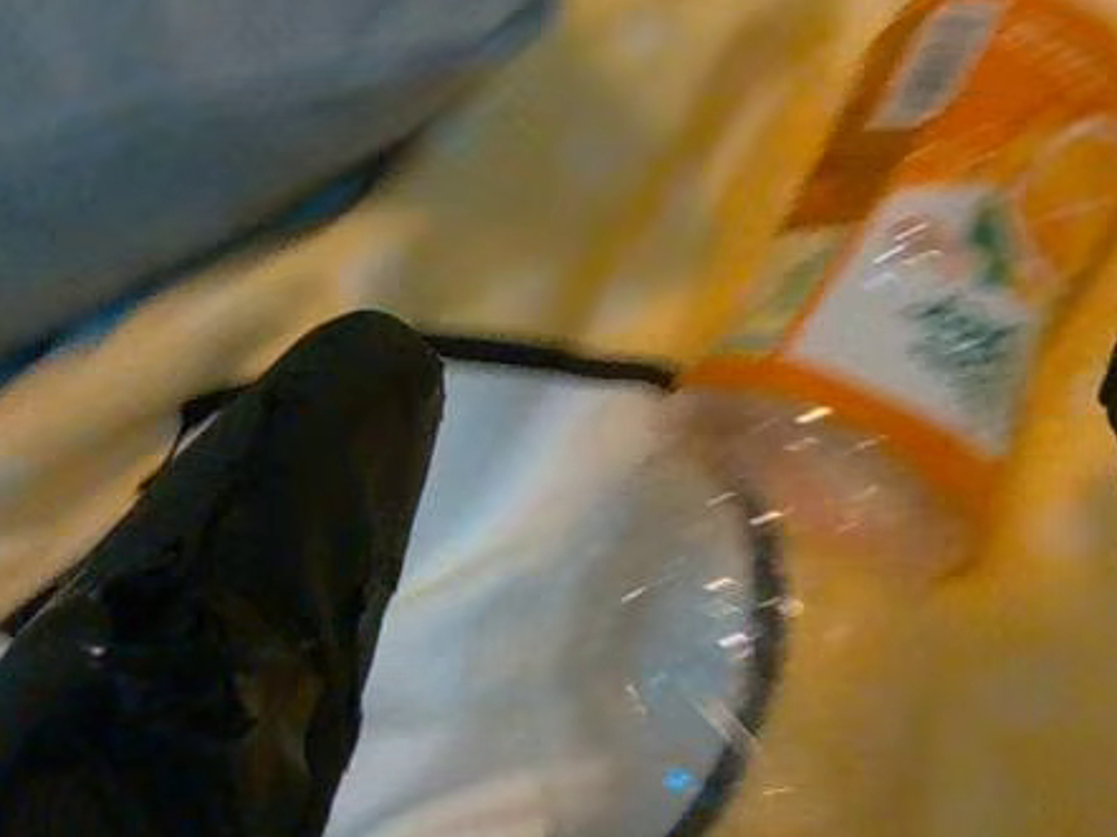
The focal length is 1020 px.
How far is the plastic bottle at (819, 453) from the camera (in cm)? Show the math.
Actual size ≈ 5.8 cm
Endpoints: (670, 408), (992, 506)
Size in the image = sqrt((992 - 670)^2 + (506 - 408)^2) = 337 px
Depth = focal length * actual size / size in the image = 1020 * 5.8 / 337 = 17.6 cm
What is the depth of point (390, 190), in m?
0.184
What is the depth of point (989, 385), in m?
0.174
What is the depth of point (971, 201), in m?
0.186
